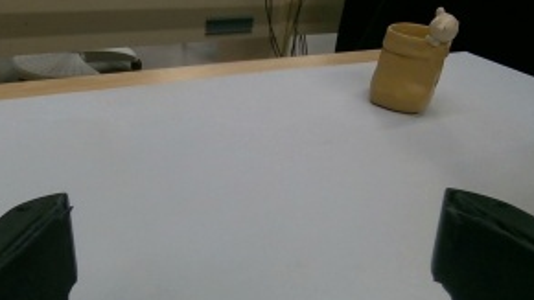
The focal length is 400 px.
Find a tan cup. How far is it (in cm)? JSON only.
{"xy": [407, 67], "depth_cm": 41.2}
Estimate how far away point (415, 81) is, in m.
0.416
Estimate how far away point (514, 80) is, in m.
0.561
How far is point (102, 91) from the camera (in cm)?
43.1
